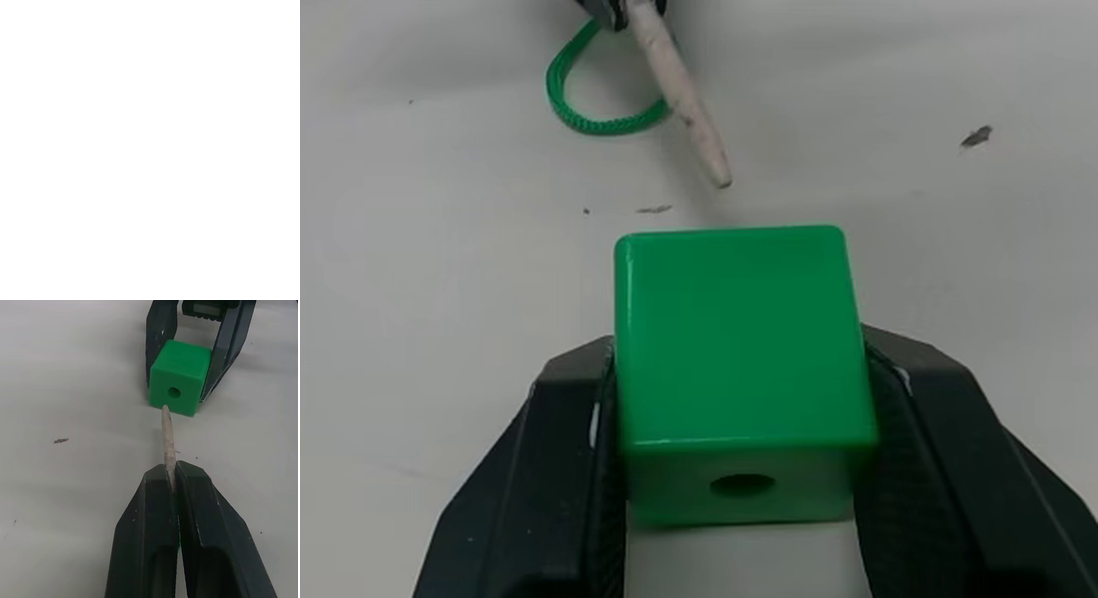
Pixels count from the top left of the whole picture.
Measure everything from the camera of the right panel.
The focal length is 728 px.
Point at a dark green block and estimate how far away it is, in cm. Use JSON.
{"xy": [739, 352], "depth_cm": 7.9}
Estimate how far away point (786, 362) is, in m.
0.078
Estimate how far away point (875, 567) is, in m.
0.078
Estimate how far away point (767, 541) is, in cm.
9.2
